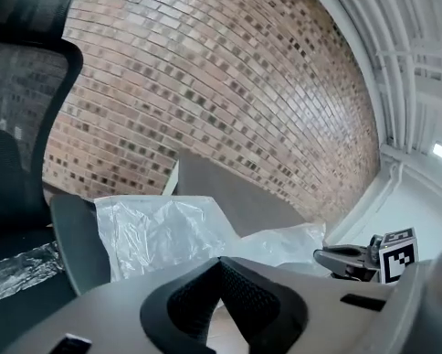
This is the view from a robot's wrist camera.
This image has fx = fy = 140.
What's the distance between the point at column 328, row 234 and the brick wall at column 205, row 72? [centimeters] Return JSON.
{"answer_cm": 337.1}

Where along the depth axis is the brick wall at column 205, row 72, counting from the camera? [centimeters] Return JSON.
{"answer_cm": 66.6}

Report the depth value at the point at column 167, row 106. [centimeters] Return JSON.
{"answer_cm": 70.1}

